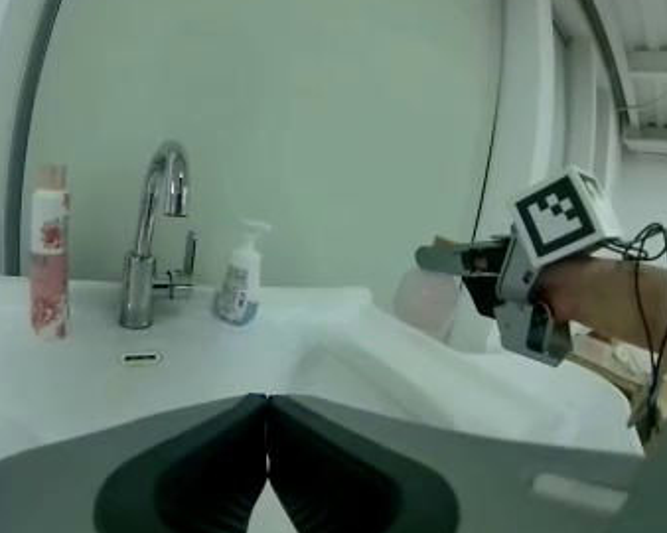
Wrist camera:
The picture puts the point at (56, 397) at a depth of 21 centimeters.
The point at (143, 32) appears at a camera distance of 41 centimeters.
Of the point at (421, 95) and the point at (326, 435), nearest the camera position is the point at (326, 435).
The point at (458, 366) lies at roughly 52 centimeters from the camera.
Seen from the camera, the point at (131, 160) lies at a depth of 47 centimeters.
